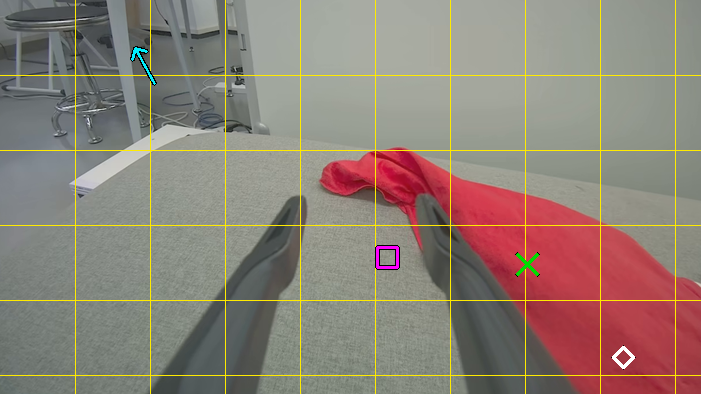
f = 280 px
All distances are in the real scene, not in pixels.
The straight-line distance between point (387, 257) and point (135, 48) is 277.8 centimeters.
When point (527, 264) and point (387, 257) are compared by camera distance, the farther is point (387, 257).
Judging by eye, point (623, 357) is 16.7 centimeters from the camera.
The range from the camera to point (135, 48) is 206.7 centimeters.
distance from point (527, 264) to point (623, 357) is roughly 7.5 centimeters
